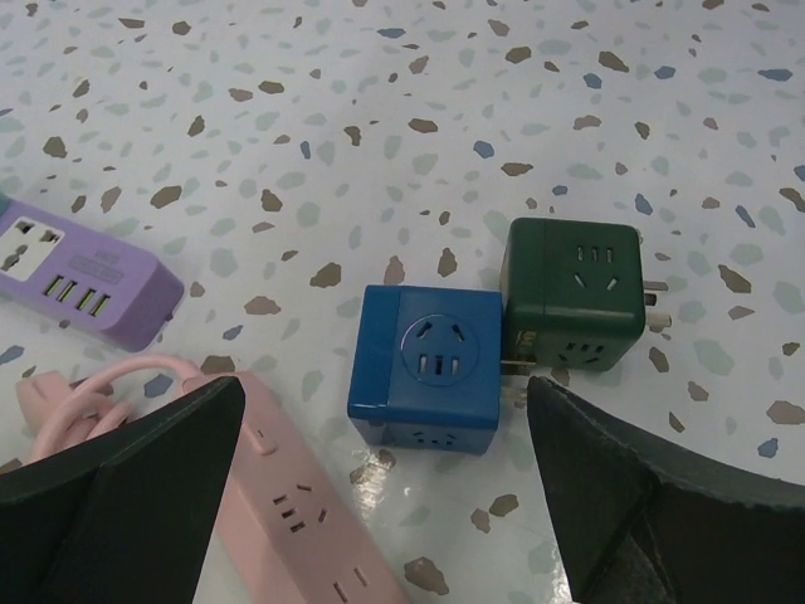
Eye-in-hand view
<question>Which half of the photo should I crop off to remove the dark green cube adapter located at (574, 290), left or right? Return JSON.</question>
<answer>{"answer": "right"}</answer>
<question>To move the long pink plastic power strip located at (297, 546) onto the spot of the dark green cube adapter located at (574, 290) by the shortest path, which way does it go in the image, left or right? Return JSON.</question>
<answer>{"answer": "right"}</answer>
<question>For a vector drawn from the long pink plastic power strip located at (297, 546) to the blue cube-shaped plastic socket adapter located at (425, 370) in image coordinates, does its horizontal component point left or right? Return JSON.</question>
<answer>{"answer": "right"}</answer>
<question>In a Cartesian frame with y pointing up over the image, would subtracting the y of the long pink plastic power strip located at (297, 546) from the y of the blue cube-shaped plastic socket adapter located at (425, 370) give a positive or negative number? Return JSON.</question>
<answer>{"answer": "positive"}</answer>
